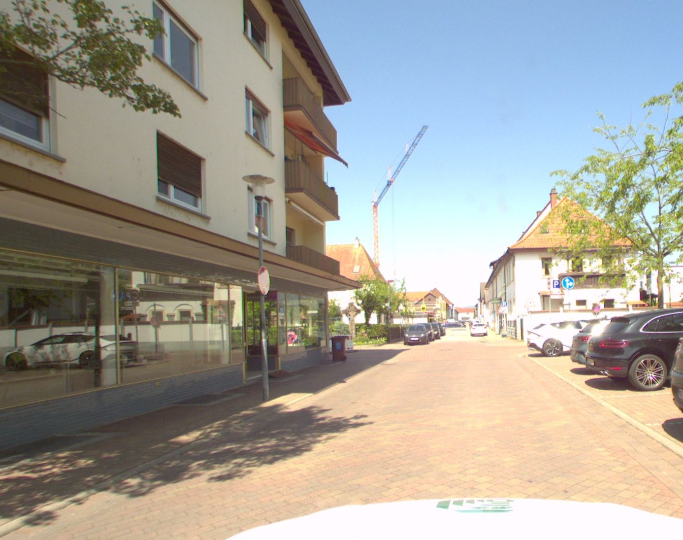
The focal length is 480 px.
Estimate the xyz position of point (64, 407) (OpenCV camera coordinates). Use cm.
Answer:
(-399, 211, 843)

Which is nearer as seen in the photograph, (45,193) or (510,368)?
(45,193)

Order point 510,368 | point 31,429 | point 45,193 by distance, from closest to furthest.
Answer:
1. point 45,193
2. point 31,429
3. point 510,368

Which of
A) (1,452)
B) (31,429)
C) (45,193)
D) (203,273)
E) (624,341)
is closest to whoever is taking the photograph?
(45,193)

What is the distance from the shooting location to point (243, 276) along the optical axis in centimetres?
1438

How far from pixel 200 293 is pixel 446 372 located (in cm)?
692

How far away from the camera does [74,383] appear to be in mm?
10198

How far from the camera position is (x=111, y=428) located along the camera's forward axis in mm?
8468

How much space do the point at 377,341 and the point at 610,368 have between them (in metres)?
24.9

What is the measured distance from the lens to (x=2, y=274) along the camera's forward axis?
7.96m

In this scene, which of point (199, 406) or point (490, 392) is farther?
point (199, 406)

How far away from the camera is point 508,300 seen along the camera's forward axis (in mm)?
39689

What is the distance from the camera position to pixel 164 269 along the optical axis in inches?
437

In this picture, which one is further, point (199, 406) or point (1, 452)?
point (199, 406)

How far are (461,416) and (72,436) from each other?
5.69m

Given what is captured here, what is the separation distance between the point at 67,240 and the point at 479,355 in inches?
641

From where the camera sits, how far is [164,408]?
400 inches

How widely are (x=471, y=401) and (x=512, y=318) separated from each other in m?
30.2

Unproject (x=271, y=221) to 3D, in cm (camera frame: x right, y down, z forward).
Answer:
(-200, -149, 1672)

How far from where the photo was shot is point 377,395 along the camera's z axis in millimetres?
10276

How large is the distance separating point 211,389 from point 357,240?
64466mm

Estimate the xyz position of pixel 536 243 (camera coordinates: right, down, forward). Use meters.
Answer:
(14.38, -2.08, 33.34)

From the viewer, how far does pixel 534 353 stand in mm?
20006
